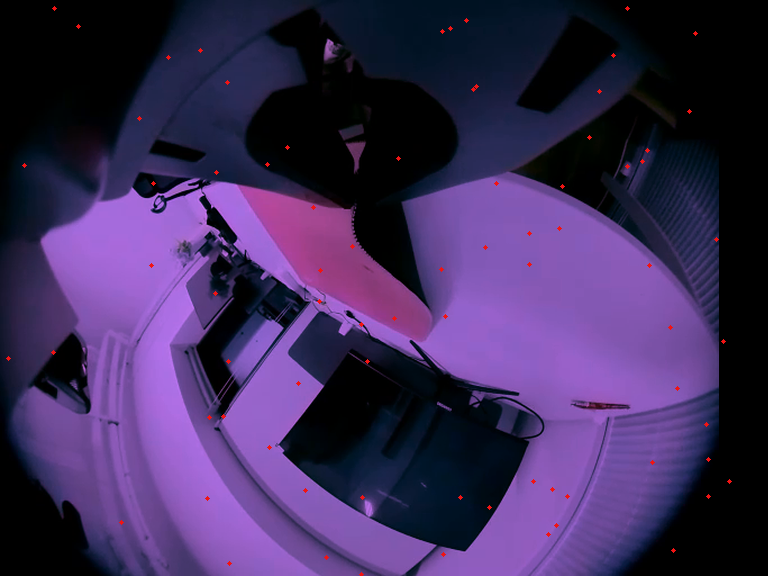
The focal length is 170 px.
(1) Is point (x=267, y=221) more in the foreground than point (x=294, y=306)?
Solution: yes
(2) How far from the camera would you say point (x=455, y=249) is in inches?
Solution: Point (x=455, y=249) appears at a camera distance of 6.5 inches.
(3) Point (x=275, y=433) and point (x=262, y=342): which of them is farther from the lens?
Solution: Between point (x=275, y=433) and point (x=262, y=342), the one lying at greater depth is point (x=262, y=342).
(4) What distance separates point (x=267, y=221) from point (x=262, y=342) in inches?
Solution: Taking depth into account, point (x=267, y=221) and point (x=262, y=342) are 43.2 inches apart.
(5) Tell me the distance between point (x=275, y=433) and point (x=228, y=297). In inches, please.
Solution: A string stretched from point (x=275, y=433) to point (x=228, y=297) would measure 30.3 inches.
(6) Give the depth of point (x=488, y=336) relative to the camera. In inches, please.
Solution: The z-distance from the camera to point (x=488, y=336) is 9.2 inches.
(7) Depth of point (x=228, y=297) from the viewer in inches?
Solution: The distance between the lens and point (x=228, y=297) is 31.4 inches.
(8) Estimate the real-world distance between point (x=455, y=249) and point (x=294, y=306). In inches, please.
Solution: Point (x=455, y=249) and point (x=294, y=306) sit about 48.4 inches from each other.
